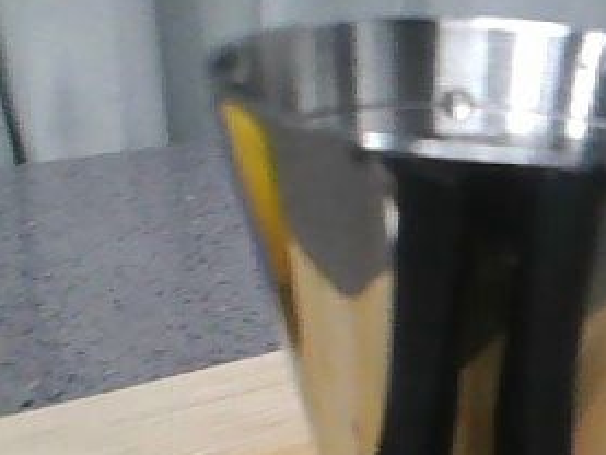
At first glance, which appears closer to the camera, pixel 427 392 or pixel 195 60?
pixel 427 392

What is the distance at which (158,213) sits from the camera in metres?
0.453

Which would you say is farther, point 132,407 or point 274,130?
point 132,407

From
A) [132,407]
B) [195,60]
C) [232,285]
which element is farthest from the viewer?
[195,60]

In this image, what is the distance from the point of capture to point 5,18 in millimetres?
501

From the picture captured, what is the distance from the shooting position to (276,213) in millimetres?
74

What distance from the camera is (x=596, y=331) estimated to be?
2.69 inches

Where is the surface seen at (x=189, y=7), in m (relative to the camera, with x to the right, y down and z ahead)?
(-0.053, -0.105, 0.538)

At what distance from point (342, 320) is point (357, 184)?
0.012 meters

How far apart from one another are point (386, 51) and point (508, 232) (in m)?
0.047

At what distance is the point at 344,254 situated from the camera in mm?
70

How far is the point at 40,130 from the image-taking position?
51.8 cm

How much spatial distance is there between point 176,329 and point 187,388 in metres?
0.072

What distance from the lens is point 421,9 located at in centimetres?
58.9

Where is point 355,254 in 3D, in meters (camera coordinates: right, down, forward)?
(0.003, 0.002, 0.069)

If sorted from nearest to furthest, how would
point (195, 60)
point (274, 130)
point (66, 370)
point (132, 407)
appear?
point (274, 130) → point (132, 407) → point (66, 370) → point (195, 60)

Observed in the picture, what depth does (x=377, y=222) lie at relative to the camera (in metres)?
0.067

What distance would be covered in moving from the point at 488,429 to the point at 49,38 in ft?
1.503

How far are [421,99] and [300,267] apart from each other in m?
0.039

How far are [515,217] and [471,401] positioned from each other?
1.5 cm

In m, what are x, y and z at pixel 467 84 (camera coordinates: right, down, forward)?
(0.017, -0.015, 0.109)

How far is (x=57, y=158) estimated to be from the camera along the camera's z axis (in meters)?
0.522

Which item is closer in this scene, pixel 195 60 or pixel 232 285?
pixel 232 285
